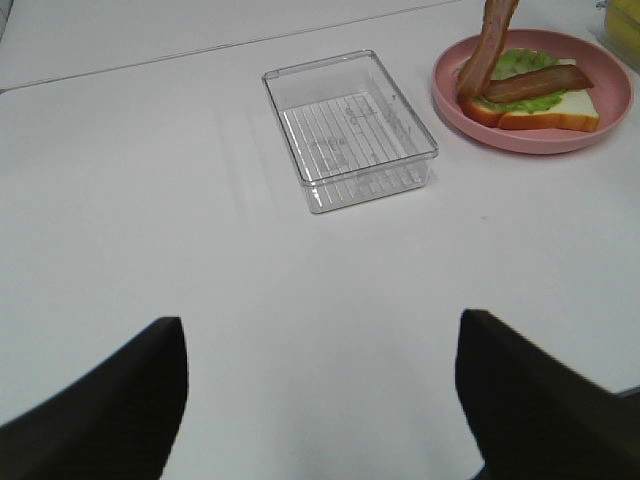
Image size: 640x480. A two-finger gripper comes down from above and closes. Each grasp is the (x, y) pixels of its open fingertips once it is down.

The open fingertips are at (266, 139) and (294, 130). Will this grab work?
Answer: Yes

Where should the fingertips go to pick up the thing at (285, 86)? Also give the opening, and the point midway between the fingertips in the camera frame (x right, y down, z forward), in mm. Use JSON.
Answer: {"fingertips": [[367, 107], [411, 101]], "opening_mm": 50, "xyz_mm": [79, -126, 549]}

